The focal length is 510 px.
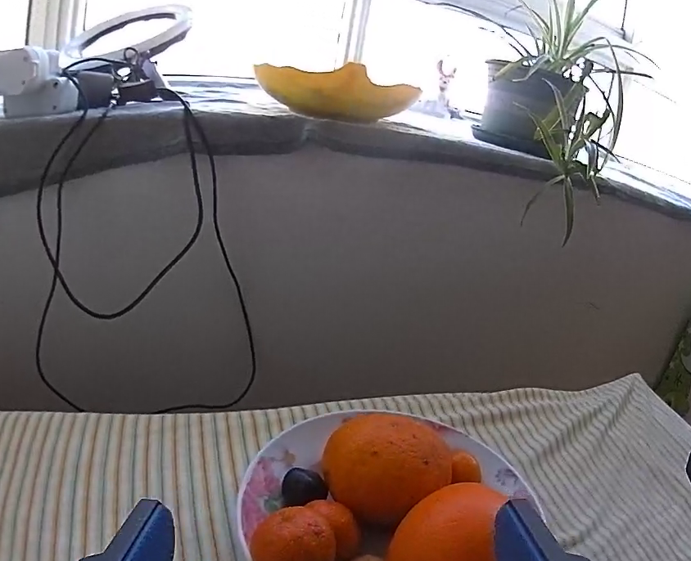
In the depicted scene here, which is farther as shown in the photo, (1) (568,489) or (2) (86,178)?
(2) (86,178)

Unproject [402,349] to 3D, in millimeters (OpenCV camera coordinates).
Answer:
(70, 84, 611)

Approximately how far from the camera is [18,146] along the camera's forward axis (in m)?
0.391

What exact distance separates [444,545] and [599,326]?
615mm

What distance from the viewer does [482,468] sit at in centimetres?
29.6

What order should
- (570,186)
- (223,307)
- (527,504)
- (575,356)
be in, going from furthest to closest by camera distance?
(575,356)
(223,307)
(570,186)
(527,504)

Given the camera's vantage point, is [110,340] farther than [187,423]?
Yes

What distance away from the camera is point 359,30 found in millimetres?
1153

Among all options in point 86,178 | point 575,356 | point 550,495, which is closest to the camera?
point 550,495

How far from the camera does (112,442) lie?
0.299 metres

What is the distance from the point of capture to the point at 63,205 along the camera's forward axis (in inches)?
16.63

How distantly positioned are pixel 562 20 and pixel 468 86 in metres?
0.640

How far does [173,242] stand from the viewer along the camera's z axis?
0.475m

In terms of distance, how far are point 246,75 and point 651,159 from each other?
137.6 cm

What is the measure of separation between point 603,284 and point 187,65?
101.1 centimetres

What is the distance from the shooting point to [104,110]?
42.8 centimetres

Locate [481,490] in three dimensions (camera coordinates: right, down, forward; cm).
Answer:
(6.6, 9.8, 22.0)

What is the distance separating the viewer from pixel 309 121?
47.1cm

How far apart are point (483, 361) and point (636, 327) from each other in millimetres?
300

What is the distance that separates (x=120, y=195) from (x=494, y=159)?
0.391m

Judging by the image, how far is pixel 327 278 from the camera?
0.544m

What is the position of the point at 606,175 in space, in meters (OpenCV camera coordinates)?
(0.348, -0.155, 0.609)

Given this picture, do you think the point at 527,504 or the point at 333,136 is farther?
the point at 333,136
